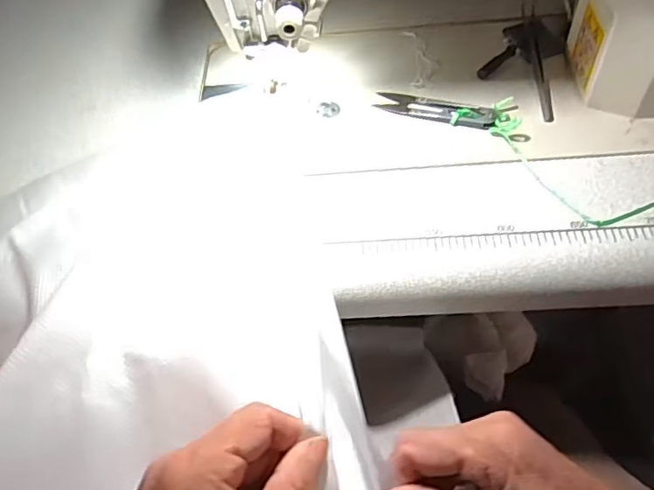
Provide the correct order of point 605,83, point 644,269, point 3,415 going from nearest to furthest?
point 3,415 → point 644,269 → point 605,83

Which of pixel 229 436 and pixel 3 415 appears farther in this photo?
pixel 3 415

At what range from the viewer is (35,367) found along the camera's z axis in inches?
13.49

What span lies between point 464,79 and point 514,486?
1.142 ft

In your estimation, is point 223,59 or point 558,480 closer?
point 558,480

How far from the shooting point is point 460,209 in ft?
1.333

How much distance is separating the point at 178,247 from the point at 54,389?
0.379 feet

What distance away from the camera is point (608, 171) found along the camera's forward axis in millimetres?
416

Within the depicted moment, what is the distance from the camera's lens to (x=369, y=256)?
15.58 inches

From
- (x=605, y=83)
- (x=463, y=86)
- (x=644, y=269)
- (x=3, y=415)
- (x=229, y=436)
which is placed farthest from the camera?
(x=463, y=86)

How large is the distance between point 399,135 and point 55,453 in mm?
325

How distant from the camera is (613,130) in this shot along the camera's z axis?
17.23 inches

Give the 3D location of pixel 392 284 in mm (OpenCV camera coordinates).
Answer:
(44, 27, 389)

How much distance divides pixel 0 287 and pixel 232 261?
0.536ft

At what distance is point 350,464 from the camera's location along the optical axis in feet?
0.952

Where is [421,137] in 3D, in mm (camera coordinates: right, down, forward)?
(75, -85, 455)

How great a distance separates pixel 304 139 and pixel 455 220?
0.145 m

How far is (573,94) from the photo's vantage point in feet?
1.510

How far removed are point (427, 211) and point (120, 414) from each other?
24.0 cm

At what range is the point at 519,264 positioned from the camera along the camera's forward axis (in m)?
0.382

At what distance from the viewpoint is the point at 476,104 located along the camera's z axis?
1.515 feet

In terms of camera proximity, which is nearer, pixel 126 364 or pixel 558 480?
pixel 558 480

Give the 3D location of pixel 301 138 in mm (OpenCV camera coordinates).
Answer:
(-21, -87, 471)
